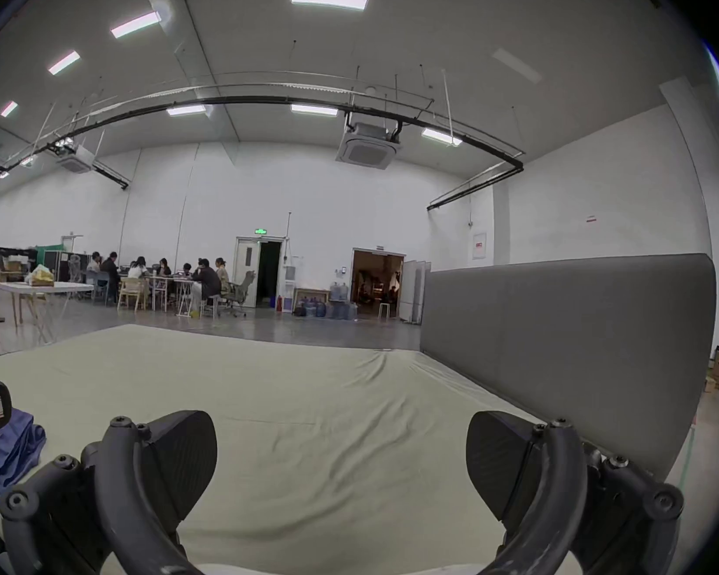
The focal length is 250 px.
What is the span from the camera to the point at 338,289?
6.978m

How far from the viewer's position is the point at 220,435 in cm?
43.7

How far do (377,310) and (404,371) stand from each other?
720.2cm

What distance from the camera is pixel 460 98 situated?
13.933 feet

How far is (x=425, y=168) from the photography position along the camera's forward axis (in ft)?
25.936

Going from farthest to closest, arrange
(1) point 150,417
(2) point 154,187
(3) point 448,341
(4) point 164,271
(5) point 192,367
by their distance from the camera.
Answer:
(2) point 154,187 → (4) point 164,271 → (3) point 448,341 → (5) point 192,367 → (1) point 150,417

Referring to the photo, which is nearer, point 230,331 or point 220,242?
point 230,331

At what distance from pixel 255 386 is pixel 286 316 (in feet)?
18.518

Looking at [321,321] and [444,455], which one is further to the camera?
[321,321]

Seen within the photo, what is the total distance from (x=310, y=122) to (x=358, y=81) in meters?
2.130

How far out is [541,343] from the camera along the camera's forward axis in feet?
2.128

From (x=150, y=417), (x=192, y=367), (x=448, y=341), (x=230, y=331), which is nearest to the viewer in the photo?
(x=150, y=417)

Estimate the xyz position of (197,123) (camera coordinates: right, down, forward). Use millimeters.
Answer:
(-4623, -4898, 5200)

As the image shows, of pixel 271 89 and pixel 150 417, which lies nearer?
pixel 150 417

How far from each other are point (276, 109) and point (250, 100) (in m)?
2.770

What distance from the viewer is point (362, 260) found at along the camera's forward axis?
26.533 feet

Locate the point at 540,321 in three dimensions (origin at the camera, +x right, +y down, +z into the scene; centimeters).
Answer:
(58.7, 10.4, 66.3)

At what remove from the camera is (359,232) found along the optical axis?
747.1 centimetres

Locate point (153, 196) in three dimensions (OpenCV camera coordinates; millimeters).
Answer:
(-6615, -3062, 5867)

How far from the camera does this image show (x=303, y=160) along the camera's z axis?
7018mm

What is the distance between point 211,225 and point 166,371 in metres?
7.178

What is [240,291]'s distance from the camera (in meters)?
5.057

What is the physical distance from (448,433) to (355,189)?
7.685 meters
